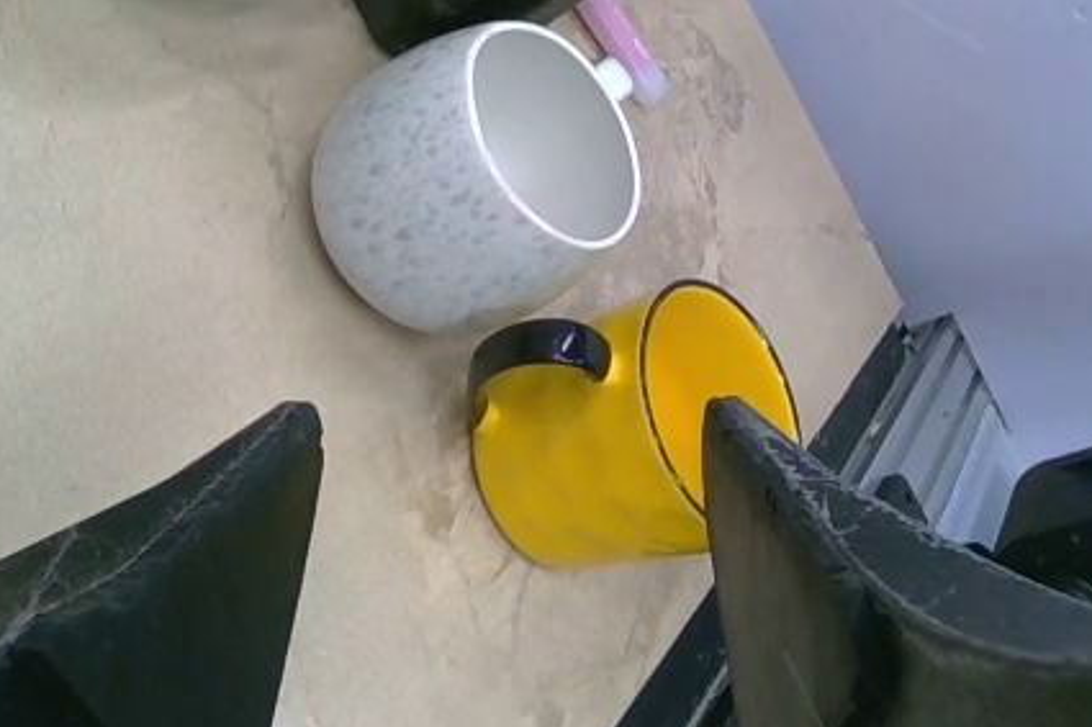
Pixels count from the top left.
### Image-space vertical direction needed to move the white cup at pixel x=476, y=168 onto the black handle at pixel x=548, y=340: up or down?
1: up 2: down
2

### Is the white cup too wide to be grasped by fingers that can open only to 20 centimetres?
1: No 2: Yes
1

